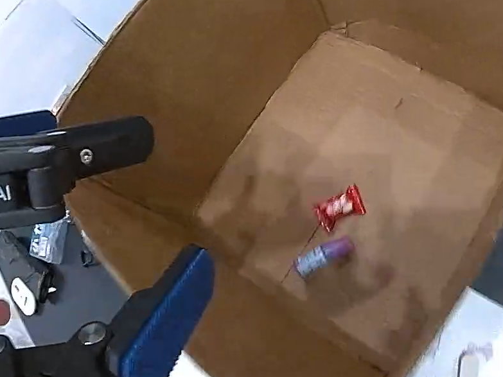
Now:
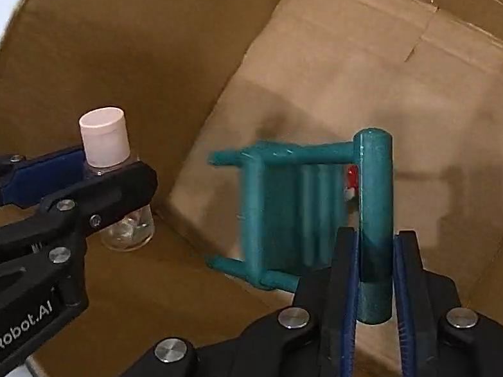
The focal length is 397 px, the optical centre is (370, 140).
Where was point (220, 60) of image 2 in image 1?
[249, 103]
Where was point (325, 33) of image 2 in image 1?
[332, 87]
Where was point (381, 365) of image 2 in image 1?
[372, 352]
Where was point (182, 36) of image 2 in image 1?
[224, 79]
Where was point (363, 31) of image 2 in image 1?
[362, 87]
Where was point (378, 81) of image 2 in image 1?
[373, 125]
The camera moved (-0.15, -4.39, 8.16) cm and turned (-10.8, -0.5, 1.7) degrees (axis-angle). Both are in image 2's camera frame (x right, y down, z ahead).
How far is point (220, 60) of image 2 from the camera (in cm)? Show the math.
Match in image 1: (249, 103)
Lens distortion: too large to triangulate
Depth by eye ≈ 31.2 cm
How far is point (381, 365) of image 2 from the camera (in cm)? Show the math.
Match in image 1: (372, 352)
Lens distortion: too large to triangulate
Depth by eye ≈ 26.5 cm
